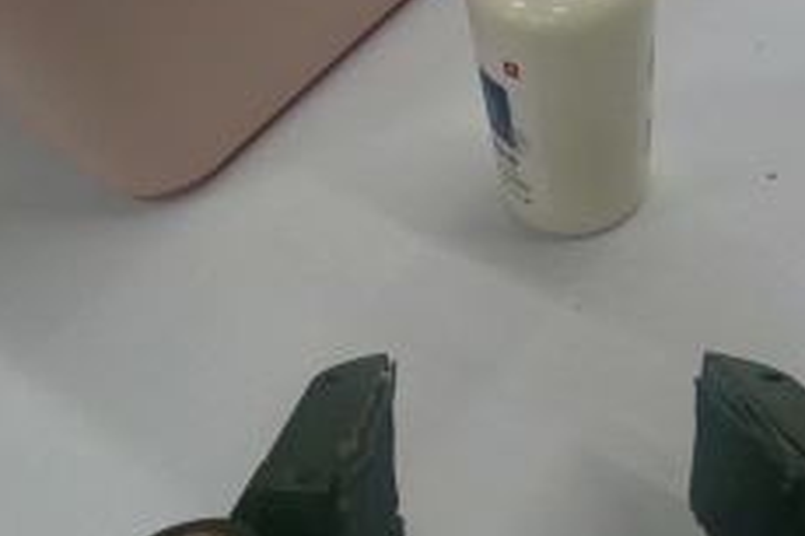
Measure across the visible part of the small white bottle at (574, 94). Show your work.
Actual span ≈ 3.0 cm
Edge pixels: (484, 94), (652, 94)
Apparent span = 652 − 484 = 168 px
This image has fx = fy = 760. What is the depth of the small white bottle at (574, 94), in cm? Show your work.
Distance from the camera = focal length × actual span / apparent span = 760 × 3.0 / 168 = 13.6 cm
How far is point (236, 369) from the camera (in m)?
0.157
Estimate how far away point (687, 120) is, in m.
0.169
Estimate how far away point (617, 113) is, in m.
0.132
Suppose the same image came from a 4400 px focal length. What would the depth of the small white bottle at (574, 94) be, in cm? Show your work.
Distance from the camera = focal length × actual span / apparent span = 4400 × 3.0 / 168 = 78.6 cm
